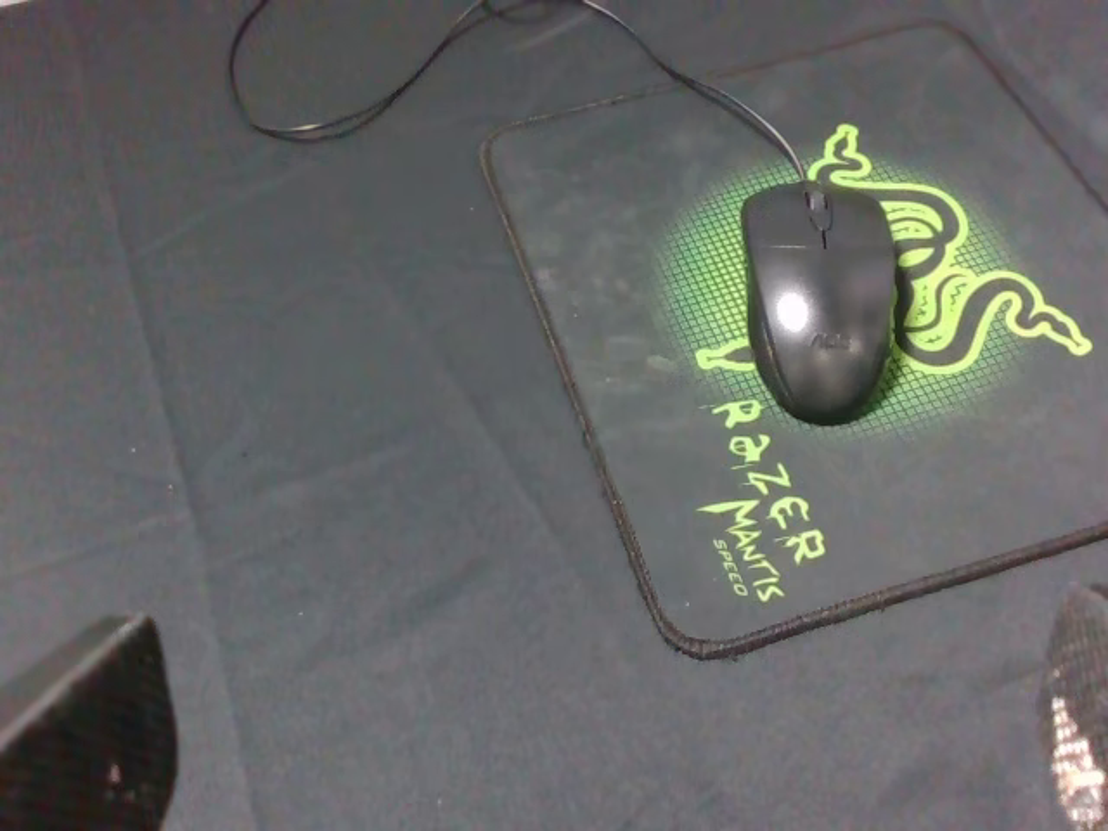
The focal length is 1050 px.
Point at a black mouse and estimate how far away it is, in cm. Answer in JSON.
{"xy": [821, 255], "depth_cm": 40.2}
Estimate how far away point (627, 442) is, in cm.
40.4
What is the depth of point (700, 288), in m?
0.44
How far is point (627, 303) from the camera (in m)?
0.44
